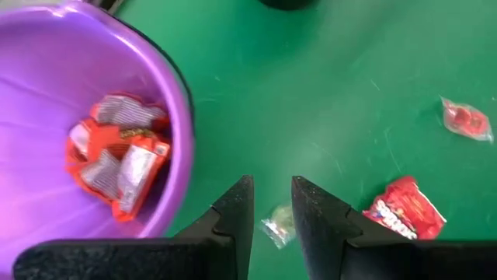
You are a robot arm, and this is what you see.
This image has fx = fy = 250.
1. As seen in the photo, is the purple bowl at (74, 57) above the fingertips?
yep
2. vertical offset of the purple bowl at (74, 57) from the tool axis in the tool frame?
up by 5.2 centimeters
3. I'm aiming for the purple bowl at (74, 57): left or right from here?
left
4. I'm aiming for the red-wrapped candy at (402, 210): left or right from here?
right
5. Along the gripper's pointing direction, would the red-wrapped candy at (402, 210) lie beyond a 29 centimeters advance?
nope
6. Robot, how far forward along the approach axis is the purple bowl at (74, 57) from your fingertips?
about 9.7 centimeters
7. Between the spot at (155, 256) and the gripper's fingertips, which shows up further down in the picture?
the spot at (155, 256)
